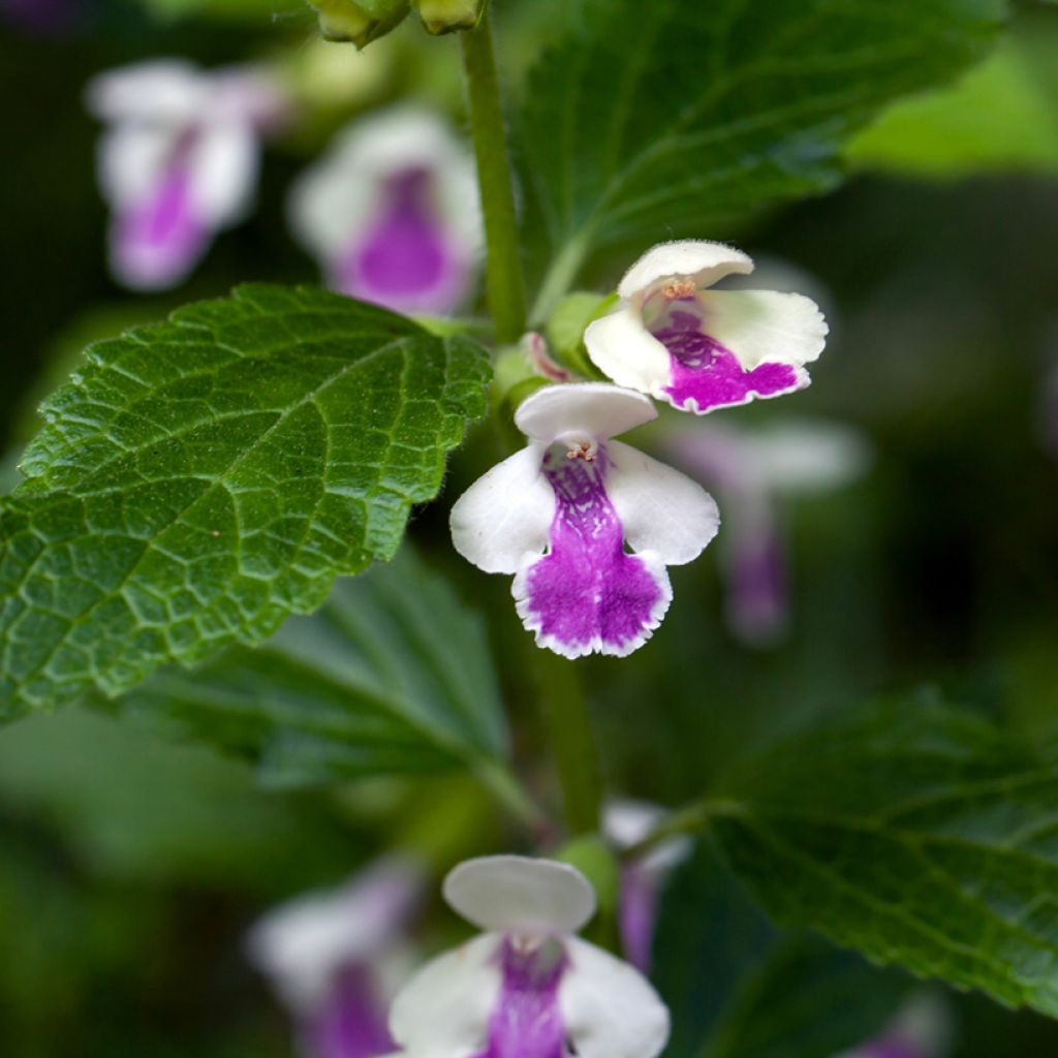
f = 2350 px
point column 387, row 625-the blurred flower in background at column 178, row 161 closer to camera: point column 387, row 625
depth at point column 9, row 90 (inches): 18.8
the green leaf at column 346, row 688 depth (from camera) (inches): 9.6
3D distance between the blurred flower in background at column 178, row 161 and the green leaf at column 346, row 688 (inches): 5.9
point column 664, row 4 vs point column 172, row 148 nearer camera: point column 664, row 4
